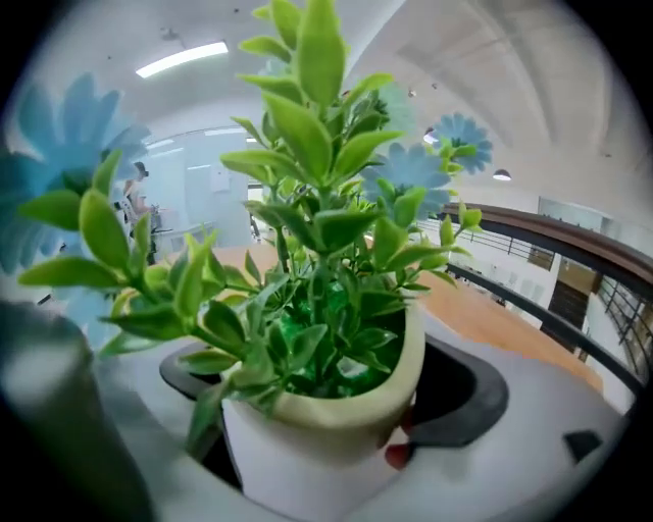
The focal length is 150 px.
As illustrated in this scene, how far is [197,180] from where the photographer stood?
6.693ft

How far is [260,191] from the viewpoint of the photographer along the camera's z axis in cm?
529.7

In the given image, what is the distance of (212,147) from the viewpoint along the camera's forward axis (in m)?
1.931

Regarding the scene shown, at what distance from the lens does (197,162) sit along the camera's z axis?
193.3cm

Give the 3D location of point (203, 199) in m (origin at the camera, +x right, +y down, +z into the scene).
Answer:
(-2.090, -1.001, 2.180)

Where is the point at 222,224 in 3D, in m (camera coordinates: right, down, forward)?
(-1.799, -0.573, 2.427)

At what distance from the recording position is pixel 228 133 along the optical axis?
1.925 m

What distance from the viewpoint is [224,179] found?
7.182 ft

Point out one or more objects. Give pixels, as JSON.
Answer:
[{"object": "white pot", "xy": [305, 460]}]

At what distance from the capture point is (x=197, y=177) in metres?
2.024

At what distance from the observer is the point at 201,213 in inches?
88.39
